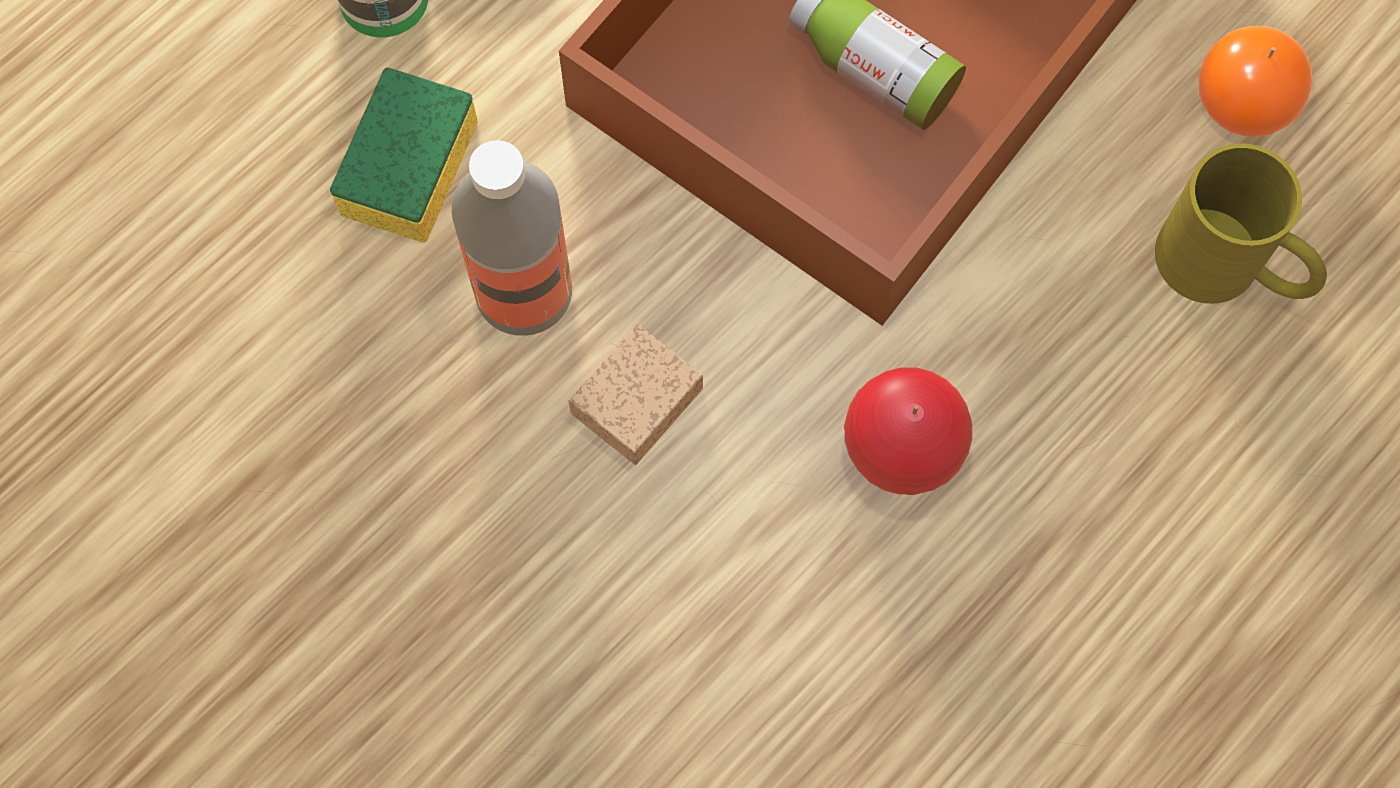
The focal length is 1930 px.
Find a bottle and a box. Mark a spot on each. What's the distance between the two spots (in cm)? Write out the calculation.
Bottle: pixel (881, 56), depth: about 124.9 cm
Box: pixel (636, 394), depth: about 119.7 cm
Gap in the image plane: about 26.9 cm
Depth gap = 124.9 - 119.7 = 5.2 cm
Total distance = sqrt(gap in the image plane^2 + depth gap^2) = sqrt(26.9^2 + 5.2^2) = 27.4 cm
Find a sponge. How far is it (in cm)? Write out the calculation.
Location: (404, 154)
Edge pixels: (373, 226), (435, 82)
Size in pixels = sqrt((435 - 373)^2 + (226 - 82)^2) = 157 px
Real size: about 10.2 cm
Distance from the camera = focal length * real size / size in pixels = 1930 * 10.2 / 157 = 125.4 cm
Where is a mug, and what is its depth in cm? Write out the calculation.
Location: (1240, 210)
Edge pixels: (1234, 144), (1242, 292)
Size in pixels = sqrt((1242 - 1234)^2 + (292 - 144)^2) = 148 px
Real size: about 9.6 cm
Distance from the camera = focal length * real size / size in pixels = 1930 * 9.6 / 148 = 125.2 cm
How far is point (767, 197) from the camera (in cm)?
119.3
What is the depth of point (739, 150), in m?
1.279
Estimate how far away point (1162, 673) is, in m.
1.169
